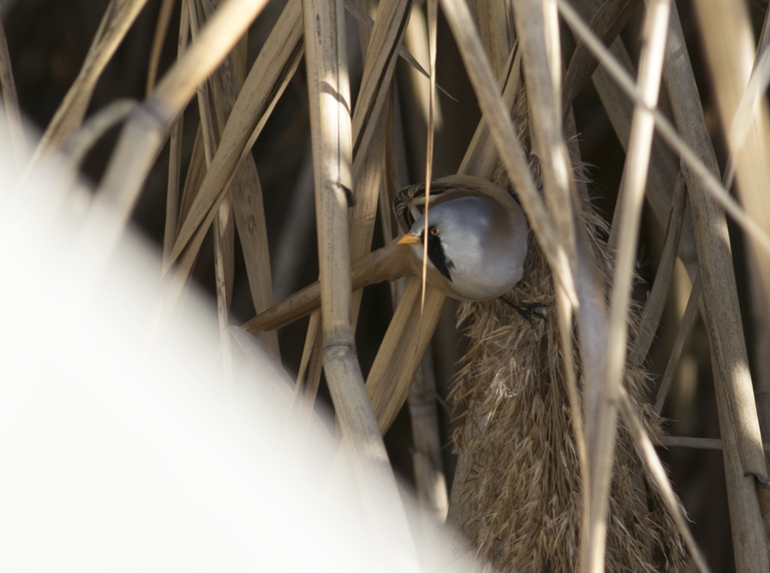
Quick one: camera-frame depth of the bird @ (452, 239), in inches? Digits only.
13.3
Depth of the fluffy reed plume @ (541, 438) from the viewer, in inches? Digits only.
13.0
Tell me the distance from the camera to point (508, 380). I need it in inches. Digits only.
13.3
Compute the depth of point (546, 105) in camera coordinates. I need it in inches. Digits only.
8.8
